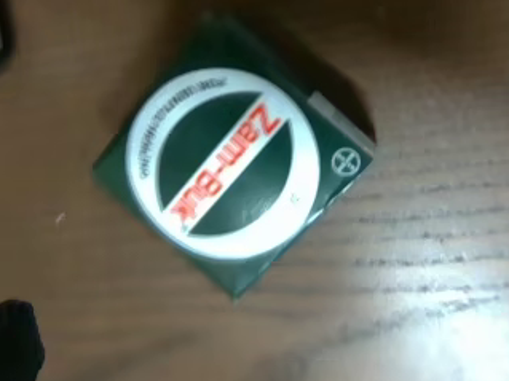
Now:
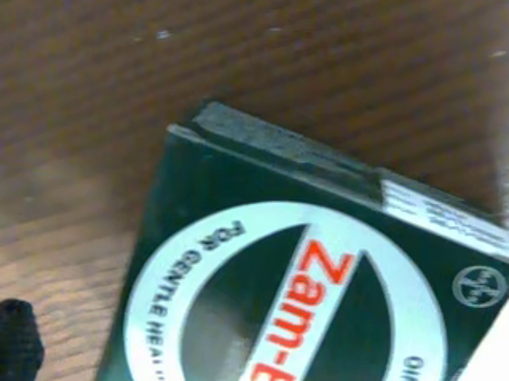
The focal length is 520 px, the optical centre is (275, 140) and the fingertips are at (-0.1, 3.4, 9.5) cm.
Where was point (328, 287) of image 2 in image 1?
[261, 134]
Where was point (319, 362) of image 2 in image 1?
[241, 179]
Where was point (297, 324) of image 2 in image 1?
[236, 151]
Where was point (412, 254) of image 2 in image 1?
[315, 130]
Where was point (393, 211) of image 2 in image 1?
[313, 102]
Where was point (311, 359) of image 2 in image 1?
[237, 176]
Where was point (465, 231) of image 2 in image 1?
[349, 130]
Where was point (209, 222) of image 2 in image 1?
[209, 72]
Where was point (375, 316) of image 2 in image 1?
[282, 160]
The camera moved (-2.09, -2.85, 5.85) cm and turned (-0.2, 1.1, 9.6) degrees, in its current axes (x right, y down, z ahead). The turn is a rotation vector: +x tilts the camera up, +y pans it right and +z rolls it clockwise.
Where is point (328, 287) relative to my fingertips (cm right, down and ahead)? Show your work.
Match in image 1: (261, 134)
Lens distortion: small
Corrected for the turn = (261, 134) rotated by (0.2, -1.1, -9.6) degrees = (250, 135)
Shift in y = 135 - 287 = -152 px
Pixels from centre = 135 - 140 = -5 px
Depth = (focal length * move down - pixels from centre * move ahead) / shift = (520 * (-2.85) - (-5) * 5.85) / (-152) = (-1482 - (-29.25)) / (-152) = -1452.75 / (-152) = 9.6 cm
Right of the camera = (x - centre x) * depth / focal length = (328 - 275) * 9.6 / 520 = 1.0 cm
Down from the camera = (y - centre y) * depth / focal length = (287 - 140) * 9.6 / 520 = 2.7 cm
Offset = (right, down, depth) - fingertips = (1.0, 2.7, 9.6) - (-0.1, 3.4, 9.5) = (1.1, -0.7, 0.1) cm
Would the fingertips close on that exact spot? yes
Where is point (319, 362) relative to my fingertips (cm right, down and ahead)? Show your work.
Match in image 1: (241, 179)
Lens distortion: small
Corrected for the turn = (241, 179) rotated by (0.2, -1.1, -9.6) degrees = (238, 183)
Shift in y = 183 - 362 = -179 px
Pixels from centre = 183 - 140 = 43 px
Depth = (focal length * move down - pixels from centre * move ahead) / shift = (520 * (-2.85) - 43 * 5.85) / (-179) = (-1482 - 251.55) / (-179) = -1733.55 / (-179) = 9.7 cm
Right of the camera = (x - centre x) * depth / focal length = (319 - 275) * 9.7 / 520 = 0.8 cm
Down from the camera = (y - centre y) * depth / focal length = (362 - 140) * 9.7 / 520 = 4.1 cm
Offset = (right, down, depth) - fingertips = (0.8, 4.1, 9.7) - (-0.1, 3.4, 9.5) = (0.9, 0.7, 0.2) cm
Would the fingertips close on that exact spot? yes
